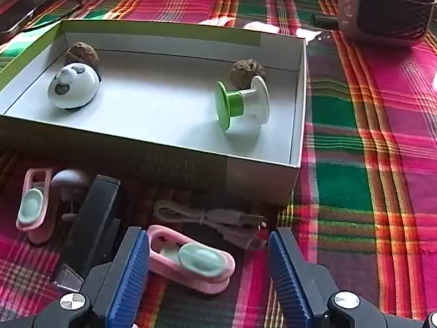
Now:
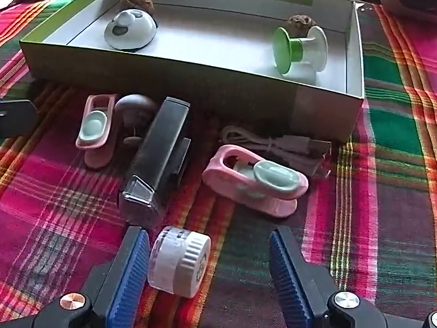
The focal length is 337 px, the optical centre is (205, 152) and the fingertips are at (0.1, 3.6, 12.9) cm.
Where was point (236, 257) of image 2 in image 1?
out of view
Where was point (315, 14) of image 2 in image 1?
[263, 55]
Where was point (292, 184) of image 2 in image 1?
[217, 268]
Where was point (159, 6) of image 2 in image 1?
[105, 54]
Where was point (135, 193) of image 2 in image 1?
[65, 282]
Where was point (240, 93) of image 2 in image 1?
[173, 163]
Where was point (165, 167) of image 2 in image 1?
[94, 252]
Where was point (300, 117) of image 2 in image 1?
[234, 186]
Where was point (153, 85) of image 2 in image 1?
[88, 156]
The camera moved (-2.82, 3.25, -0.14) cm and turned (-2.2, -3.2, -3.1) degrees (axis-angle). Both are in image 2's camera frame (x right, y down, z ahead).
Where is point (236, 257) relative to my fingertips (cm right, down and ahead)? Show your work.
Same point in image 1: out of view, so can't triangulate
Depth ≈ 14.7 cm
Right of the camera ≈ 1.4 cm
Down from the camera ≈ 4.8 cm
Offset = (right, down, depth) - fingertips = (1.4, 4.8, 14.7) - (0.1, 3.6, 12.9) = (1.3, 1.2, 1.8) cm
Would closing now pinch that exact spot? maybe
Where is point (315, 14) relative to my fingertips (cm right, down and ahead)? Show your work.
Same point in image 1: (263, 55)
Lens distortion: too large to triangulate
Depth ≈ 27.4 cm
Right of the camera ≈ 9.9 cm
Down from the camera ≈ -12.4 cm
Offset = (right, down, depth) - fingertips = (9.9, -12.4, 27.4) - (0.1, 3.6, 12.9) = (9.8, -16.0, 14.5) cm
Would closing now pinch that exact spot? no
